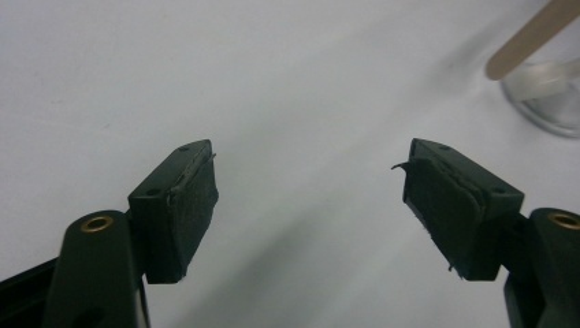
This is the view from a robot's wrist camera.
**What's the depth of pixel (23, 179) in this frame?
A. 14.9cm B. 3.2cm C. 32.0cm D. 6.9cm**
A

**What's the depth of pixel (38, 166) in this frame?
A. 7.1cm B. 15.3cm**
B

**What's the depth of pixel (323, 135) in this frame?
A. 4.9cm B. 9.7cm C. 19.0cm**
C

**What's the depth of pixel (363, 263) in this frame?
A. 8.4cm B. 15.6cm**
B

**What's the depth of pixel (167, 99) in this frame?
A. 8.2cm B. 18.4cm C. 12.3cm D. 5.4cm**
B

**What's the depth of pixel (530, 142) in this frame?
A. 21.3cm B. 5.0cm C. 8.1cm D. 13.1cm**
A

